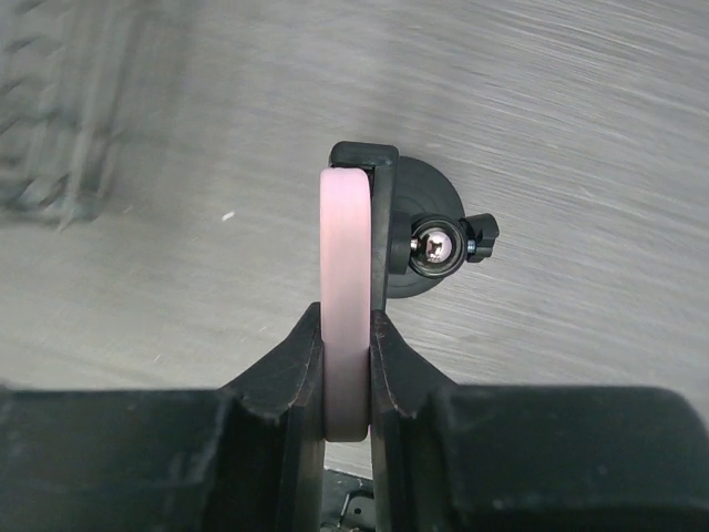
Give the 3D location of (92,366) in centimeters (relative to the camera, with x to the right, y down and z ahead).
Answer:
(-22.2, 8.5, 36.2)

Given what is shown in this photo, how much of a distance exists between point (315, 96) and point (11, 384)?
0.35m

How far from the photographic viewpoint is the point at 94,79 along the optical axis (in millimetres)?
331

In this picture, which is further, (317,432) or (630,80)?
(630,80)

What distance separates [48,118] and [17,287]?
0.14 m

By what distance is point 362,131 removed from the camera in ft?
1.12

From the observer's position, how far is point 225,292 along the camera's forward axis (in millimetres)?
356

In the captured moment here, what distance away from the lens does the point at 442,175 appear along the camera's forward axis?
1.094 feet

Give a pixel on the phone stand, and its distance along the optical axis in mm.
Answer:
[419, 186], 342 mm

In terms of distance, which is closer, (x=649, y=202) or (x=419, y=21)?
(x=419, y=21)

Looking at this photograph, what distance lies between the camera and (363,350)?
113 mm

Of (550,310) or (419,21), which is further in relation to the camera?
(550,310)

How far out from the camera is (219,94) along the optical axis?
0.34 metres

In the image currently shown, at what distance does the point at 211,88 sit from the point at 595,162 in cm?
31.1

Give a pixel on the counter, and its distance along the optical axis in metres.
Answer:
(576, 133), 0.345 metres

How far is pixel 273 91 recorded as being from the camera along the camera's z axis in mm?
335

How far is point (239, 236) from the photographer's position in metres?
0.35

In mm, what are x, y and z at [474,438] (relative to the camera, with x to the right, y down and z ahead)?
(9, 13, 32)

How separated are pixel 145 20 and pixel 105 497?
387 millimetres
